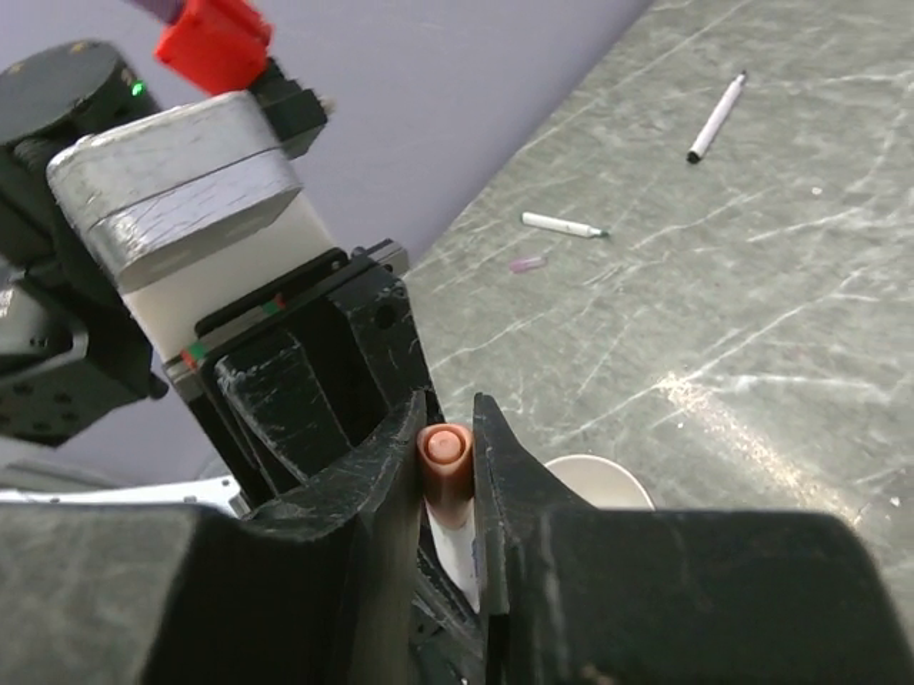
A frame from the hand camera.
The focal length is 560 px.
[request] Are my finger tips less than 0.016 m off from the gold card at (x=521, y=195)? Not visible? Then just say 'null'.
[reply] null
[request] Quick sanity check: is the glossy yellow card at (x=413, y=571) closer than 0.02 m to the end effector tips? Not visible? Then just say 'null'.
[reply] null
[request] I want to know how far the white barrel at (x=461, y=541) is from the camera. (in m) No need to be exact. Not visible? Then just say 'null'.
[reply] About 0.15 m
